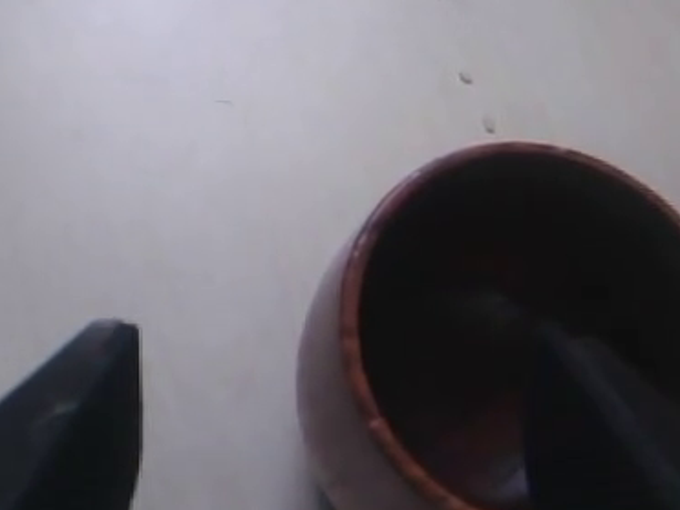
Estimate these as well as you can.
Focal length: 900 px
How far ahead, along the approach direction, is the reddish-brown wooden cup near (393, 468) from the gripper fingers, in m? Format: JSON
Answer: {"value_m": 0.008}
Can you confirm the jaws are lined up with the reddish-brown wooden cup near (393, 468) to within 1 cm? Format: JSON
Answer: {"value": false}
